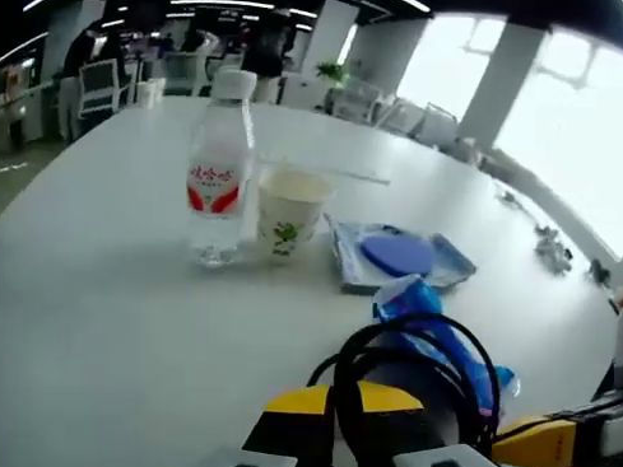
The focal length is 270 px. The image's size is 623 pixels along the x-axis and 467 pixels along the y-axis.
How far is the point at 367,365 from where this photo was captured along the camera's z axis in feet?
0.425

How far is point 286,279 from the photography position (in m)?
0.268

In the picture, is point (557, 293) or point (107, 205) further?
point (557, 293)

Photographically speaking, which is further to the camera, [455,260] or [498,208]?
[498,208]

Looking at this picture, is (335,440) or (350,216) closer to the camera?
(335,440)

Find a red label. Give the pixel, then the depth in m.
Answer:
(219, 173), 0.197 m

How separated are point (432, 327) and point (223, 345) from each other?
0.511 ft

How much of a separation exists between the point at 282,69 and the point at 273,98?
37.0 centimetres

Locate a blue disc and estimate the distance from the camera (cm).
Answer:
(400,256), 33.5 cm

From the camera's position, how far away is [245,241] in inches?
11.74

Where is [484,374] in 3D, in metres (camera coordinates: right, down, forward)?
(0.124, 0.098, 0.144)

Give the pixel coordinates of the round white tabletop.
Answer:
(66, 326)

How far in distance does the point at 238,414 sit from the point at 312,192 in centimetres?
20.7

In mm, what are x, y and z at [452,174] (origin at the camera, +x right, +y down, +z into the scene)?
(521, -235, 902)

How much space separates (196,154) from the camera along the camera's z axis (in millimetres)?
189

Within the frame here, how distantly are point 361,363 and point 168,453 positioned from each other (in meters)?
0.141

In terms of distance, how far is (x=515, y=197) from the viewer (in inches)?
39.95

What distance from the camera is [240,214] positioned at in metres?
0.231

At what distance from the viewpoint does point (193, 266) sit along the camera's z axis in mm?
249

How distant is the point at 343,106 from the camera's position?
2.994 meters
